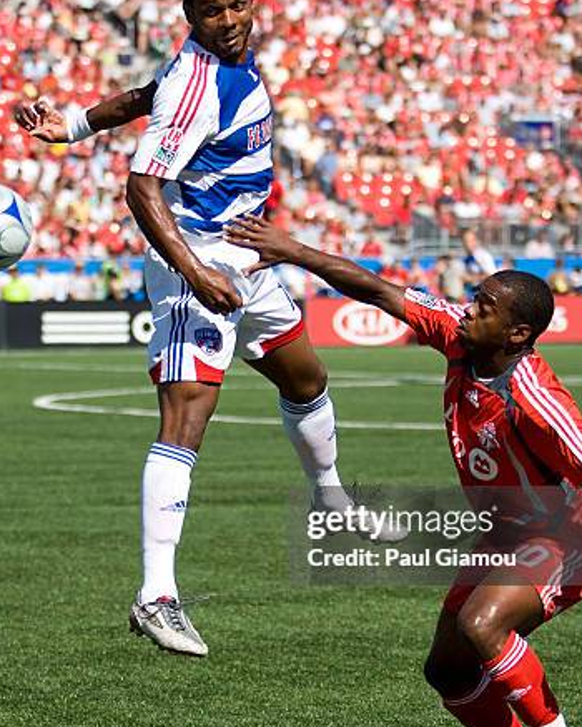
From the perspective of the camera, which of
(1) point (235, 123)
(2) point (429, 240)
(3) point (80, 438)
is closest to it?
(1) point (235, 123)

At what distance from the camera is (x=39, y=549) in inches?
885

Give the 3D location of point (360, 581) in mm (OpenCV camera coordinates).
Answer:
(376, 1188, 20436)

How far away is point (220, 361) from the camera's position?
46.1 ft

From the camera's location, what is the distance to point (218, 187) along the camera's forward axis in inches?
558

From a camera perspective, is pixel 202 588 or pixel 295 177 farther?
pixel 295 177

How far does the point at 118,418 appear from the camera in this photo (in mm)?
41472

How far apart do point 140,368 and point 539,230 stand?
20.0 meters

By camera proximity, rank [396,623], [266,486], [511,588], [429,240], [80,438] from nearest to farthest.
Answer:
[511,588], [396,623], [266,486], [80,438], [429,240]

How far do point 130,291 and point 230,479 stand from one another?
41.6 metres

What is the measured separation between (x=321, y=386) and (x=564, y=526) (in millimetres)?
4378

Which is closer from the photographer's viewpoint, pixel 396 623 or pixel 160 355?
pixel 160 355

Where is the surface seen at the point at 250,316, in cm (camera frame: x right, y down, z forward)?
(-16, -18, 1478)

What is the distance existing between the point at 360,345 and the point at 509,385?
6394 cm

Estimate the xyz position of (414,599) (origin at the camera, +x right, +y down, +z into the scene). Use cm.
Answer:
(65, 123, 1959)

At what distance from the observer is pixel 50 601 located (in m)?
19.0

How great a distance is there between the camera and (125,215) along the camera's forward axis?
7257 cm

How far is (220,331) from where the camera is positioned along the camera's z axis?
14102mm

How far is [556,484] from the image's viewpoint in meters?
11.2

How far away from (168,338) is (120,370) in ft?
146

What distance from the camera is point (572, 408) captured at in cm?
1084

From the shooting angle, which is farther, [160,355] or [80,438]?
[80,438]

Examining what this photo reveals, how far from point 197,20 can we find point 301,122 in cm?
6360
